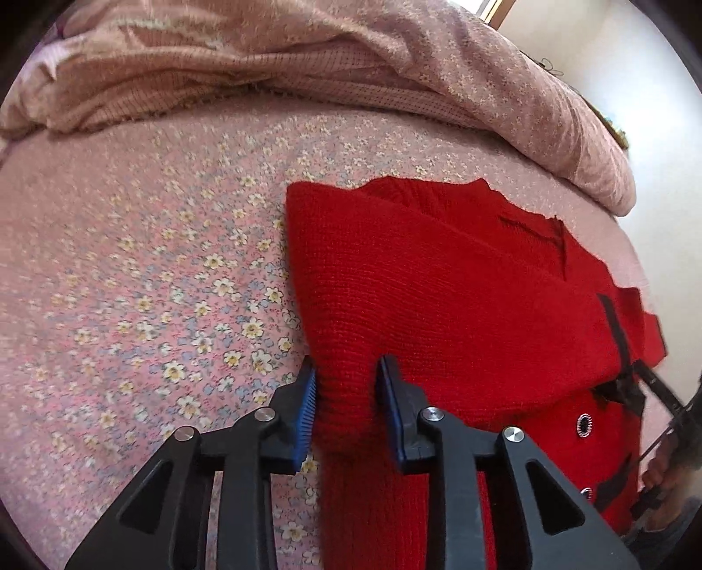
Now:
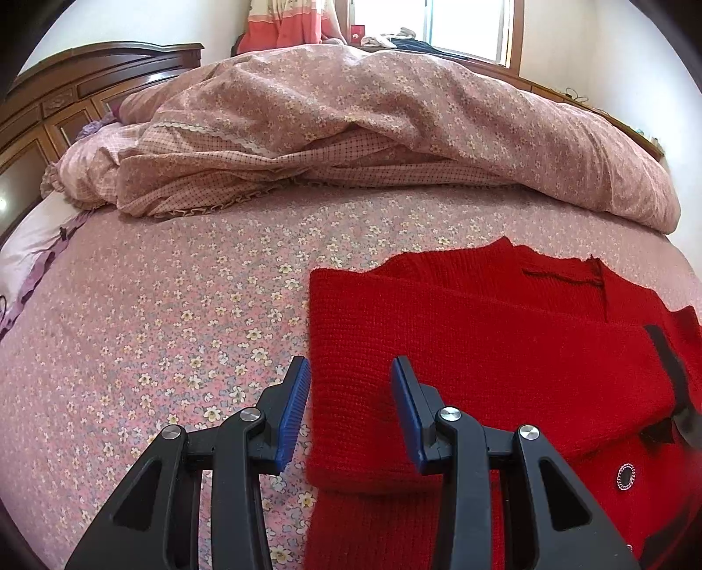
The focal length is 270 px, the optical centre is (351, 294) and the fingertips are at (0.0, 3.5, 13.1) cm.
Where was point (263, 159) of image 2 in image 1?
[230, 57]
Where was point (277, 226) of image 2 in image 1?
[238, 133]
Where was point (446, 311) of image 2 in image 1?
[440, 245]
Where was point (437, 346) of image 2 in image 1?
[434, 282]
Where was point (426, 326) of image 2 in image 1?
[425, 259]
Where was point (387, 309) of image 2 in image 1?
[385, 234]
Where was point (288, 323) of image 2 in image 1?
[257, 246]
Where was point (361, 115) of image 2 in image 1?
[357, 28]
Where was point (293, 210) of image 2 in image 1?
[255, 117]
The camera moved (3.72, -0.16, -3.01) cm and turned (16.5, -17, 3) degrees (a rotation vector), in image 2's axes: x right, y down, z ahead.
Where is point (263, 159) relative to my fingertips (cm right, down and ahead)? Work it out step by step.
In image 1: (230, 57)
Lens distortion: too large to triangulate
Depth by eye ~ 26.1 cm
Right of the camera ~ -9.8 cm
Down from the camera ~ -15.0 cm
Offset = (right, down, depth) - fingertips = (-9.8, -15.0, 26.1) - (0.0, 3.5, 13.1) = (-9.8, -18.5, 13.0) cm
Between the fingers? no
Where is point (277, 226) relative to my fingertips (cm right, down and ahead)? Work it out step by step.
In image 1: (238, 133)
Lens distortion: too large to triangulate
Depth by eye ~ 26.7 cm
Right of the camera ~ -7.6 cm
Down from the camera ~ -7.0 cm
Offset = (right, down, depth) - fingertips = (-7.6, -7.0, 26.7) - (0.0, 3.5, 13.1) = (-7.6, -10.5, 13.6) cm
Between the fingers? no
